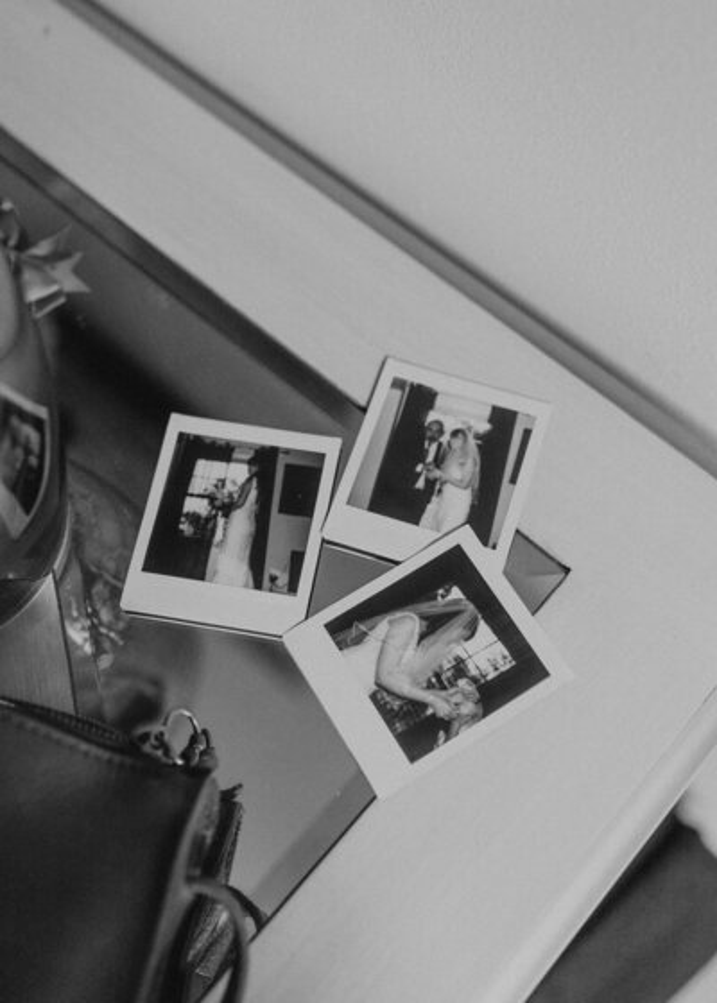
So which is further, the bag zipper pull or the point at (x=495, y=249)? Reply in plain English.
The point at (x=495, y=249) is further.
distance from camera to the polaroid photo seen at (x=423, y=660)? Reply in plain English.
It's 56.0 centimetres away.
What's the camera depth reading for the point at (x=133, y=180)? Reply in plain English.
About 66.0 centimetres.
